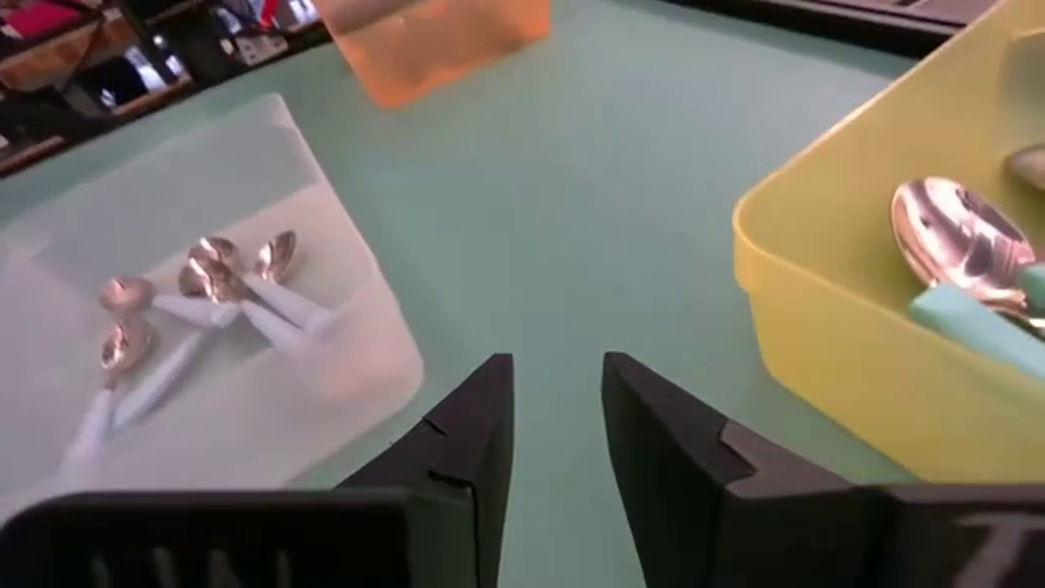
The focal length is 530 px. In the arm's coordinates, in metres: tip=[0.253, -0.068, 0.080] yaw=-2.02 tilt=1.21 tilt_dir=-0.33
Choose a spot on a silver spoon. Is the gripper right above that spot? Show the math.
Silver spoon: at (967, 250)
Going straight down, the gripper lands at: (629, 538)
Error right in the picture ~ 0.127 m
Error up in the picture ~ 0.072 m
Picture right, in the arm's axes = (cos(yaw), sin(yaw)) = (cos(-2.02), sin(-2.02)) = (-0.434, -0.901)
Picture up, in the arm's axes = (-sin(yaw), cos(yaw)) = (0.901, -0.434)
Move = error right * picture right + error up * picture up = 0.127 * (-0.434, -0.901) + 0.072 * (0.901, -0.434) = (0.010, -0.146) m
Goal = tip + move = (0.253, -0.068) + (0.010, -0.146) = (0.263, -0.214) m
Length of the move = sqrt(0.010**2 + (-0.146)**2) = 0.146 m
Lined up (within 0.02 m)? 0.146 >= 0.02, so no
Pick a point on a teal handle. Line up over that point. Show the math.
Teal handle: at (944, 309)
Going straight down, the gripper lands at: (629, 538)
Error right in the picture ~ 0.103 m
Error up in the picture ~ 0.043 m
Picture right, in the arm's axes = (cos(yaw), sin(yaw)) = (cos(-2.02), sin(-2.02)) = (-0.434, -0.901)
Picture up, in the arm's axes = (-sin(yaw), cos(yaw)) = (0.901, -0.434)
Move = error right * picture right + error up * picture up = 0.103 * (-0.434, -0.901) + 0.043 * (0.901, -0.434) = (-0.006, -0.111) m
Goal = tip + move = (0.253, -0.068) + (-0.006, -0.111) = (0.247, -0.179) m
Length of the move = sqrt((-0.006)**2 + (-0.111)**2) = 0.111 m
Already lined up (within 0.02 m)? 0.111 >= 0.02, so no
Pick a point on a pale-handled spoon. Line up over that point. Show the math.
Pale-handled spoon: at (128, 342)
Going straight down, the gripper lands at: (629, 538)
Error right in the picture ~ -0.272 m
Error up in the picture ~ 0.140 m
Picture right, in the arm's axes = (cos(yaw), sin(yaw)) = (cos(-2.02), sin(-2.02)) = (-0.434, -0.901)
Picture up, in the arm's axes = (-sin(yaw), cos(yaw)) = (0.901, -0.434)
Move = error right * picture right + error up * picture up = -0.272 * (-0.434, -0.901) + 0.140 * (0.901, -0.434) = (0.244, 0.184) m
Goal = tip + move = (0.253, -0.068) + (0.244, 0.184) = (0.497, 0.116) m
Length of the move = sqrt(0.244**2 + 0.184**2) = 0.306 m
Already lined up (within 0.02 m)? 0.306 >= 0.02, so no
